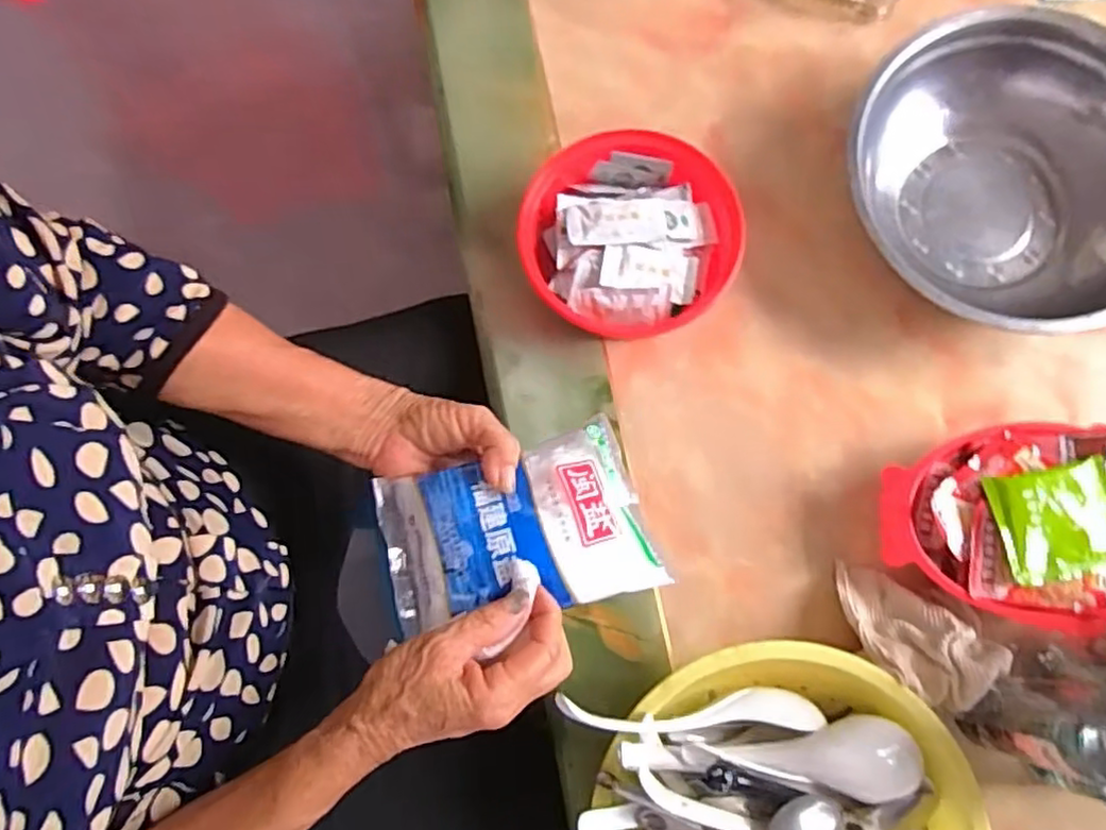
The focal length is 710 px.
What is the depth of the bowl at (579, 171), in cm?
56.8
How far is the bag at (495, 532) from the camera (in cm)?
42.4
